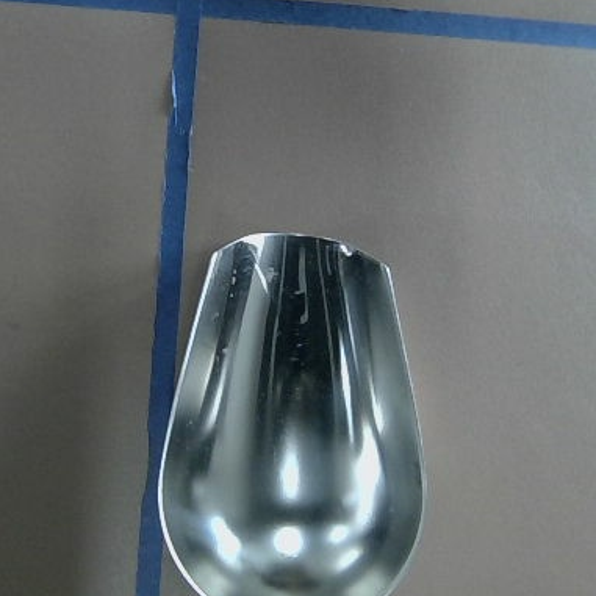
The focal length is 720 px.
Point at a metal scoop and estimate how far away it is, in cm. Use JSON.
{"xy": [291, 441], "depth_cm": 27.9}
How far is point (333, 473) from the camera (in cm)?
28.0
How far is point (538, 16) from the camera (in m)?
0.308
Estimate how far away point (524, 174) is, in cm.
30.8
